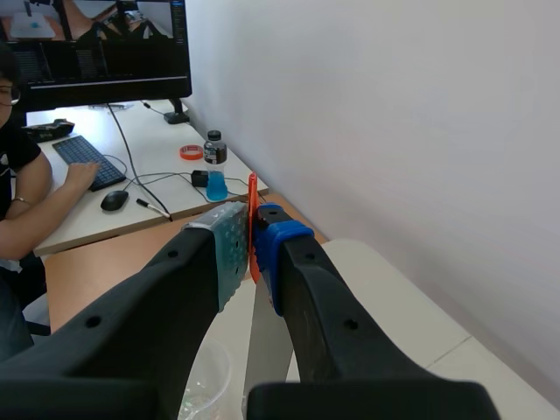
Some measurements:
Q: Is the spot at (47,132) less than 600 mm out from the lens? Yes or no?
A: no
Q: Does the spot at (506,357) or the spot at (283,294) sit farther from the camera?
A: the spot at (506,357)
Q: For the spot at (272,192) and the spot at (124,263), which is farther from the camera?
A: the spot at (272,192)
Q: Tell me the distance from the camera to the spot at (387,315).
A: roughly 537 mm
